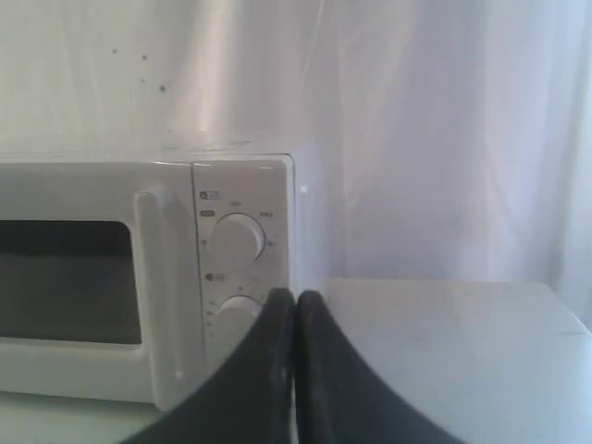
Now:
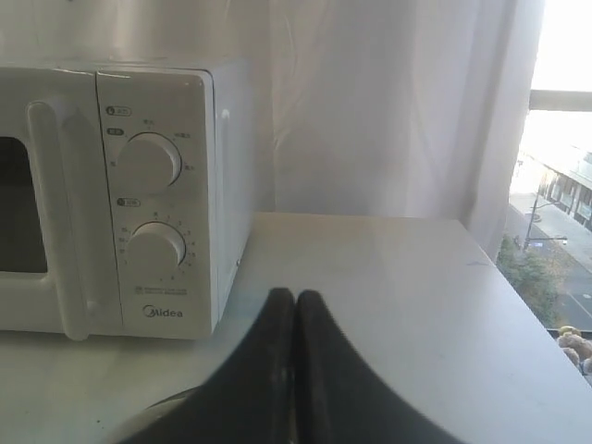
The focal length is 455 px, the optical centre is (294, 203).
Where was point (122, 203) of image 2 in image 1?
[211, 279]
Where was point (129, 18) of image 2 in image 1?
[212, 101]
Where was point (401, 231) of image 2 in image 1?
[484, 298]
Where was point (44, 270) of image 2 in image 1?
[138, 342]
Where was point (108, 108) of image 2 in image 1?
[202, 193]
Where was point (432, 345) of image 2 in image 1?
[528, 429]
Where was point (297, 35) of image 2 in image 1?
[366, 106]
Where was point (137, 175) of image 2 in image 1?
[225, 252]
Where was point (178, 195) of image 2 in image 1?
[261, 270]
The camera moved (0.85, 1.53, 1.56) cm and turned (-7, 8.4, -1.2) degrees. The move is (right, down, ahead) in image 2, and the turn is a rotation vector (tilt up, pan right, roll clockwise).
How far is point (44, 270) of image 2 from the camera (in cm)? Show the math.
Same point in image 1: (138, 342)
Lens distortion: small
With the camera's turn undone = (138, 342) rotated by (7, -8.4, 1.2) degrees = (62, 286)
Parallax in x = 62 - 44 = 18 px
Pixels from centre = 62 - 294 = -232 px
Depth = (focal length * move right - pixels from centre * move ahead) / parallax = (455 * 0.85 - (-232) * 1.56) / 18 = (386.75 - (-361.92)) / 18 = 748.67 / 18 = 41.6 cm
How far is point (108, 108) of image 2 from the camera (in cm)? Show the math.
Same point in image 1: (202, 193)
Lens distortion: small
With the camera's turn undone = (202, 193) rotated by (7, -8.4, 1.2) degrees = (129, 132)
Parallax in y = 132 - 108 = 24 px
Pixels from centre = 132 - 203 = -71 px
Depth = (focal length * move down - pixels from centre * move ahead) / parallax = (455 * 1.53 - (-71) * 1.56) / 24 = (696.15 - (-110.76)) / 24 = 806.91 / 24 = 33.6 cm
